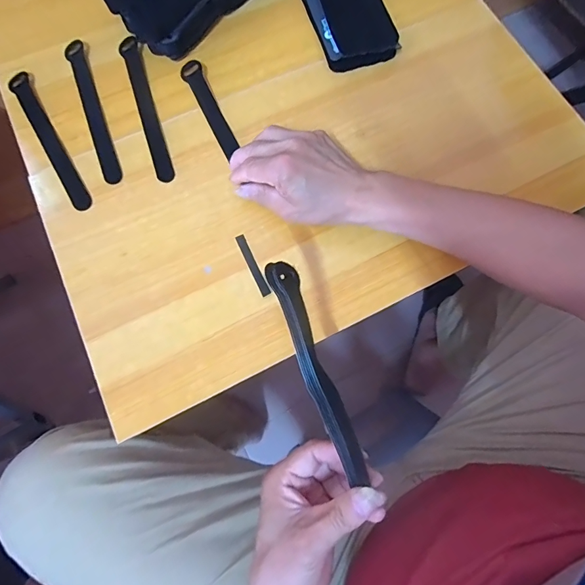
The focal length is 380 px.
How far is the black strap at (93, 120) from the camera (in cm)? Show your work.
Edges: (72, 41), (114, 184)
Real size: about 17.1 cm
Size in the image = sqrt((114 - 72)^2 + (184 - 41)^2) = 149 px
Distance = focal length * real size / size in the image = 380 * 17.1 / 149 = 43.6 cm
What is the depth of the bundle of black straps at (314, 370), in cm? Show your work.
Edges: (277, 262), (360, 487)
Real size: about 17.9 cm
Size in the image = sqrt((360 - 277)^2 + (487 - 262)^2) = 240 px
Distance = focal length * real size / size in the image = 380 * 17.9 / 240 = 28.3 cm
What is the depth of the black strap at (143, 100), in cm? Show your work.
Edges: (126, 38), (170, 182)
Real size: about 17.4 cm
Size in the image = sqrt((170 - 126)^2 + (182 - 38)^2) = 151 px
Distance = focal length * real size / size in the image = 380 * 17.4 / 151 = 43.8 cm
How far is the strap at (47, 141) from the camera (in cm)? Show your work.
Edges: (15, 74), (84, 210)
Real size: about 17.1 cm
Size in the image = sqrt((84 - 15)^2 + (210 - 74)^2) = 153 px
Distance = focal length * real size / size in the image = 380 * 17.1 / 153 = 42.5 cm
